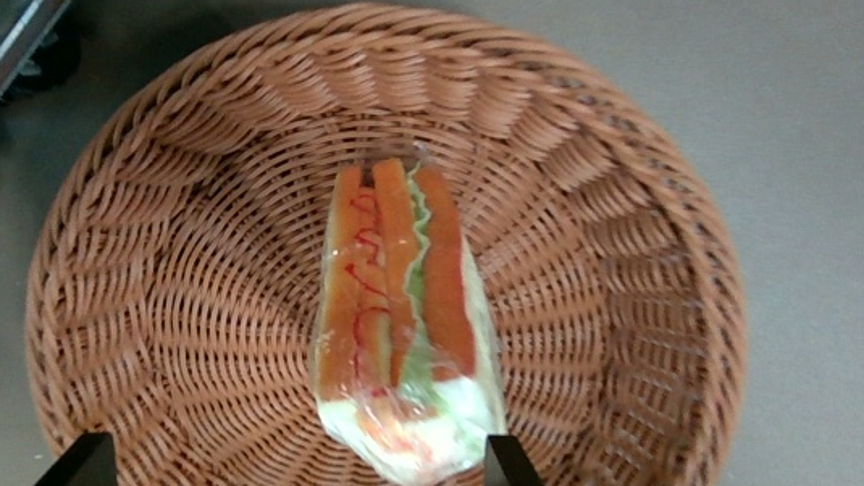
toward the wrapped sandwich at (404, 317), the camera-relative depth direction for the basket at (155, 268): closer
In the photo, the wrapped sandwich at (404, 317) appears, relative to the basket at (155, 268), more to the right.
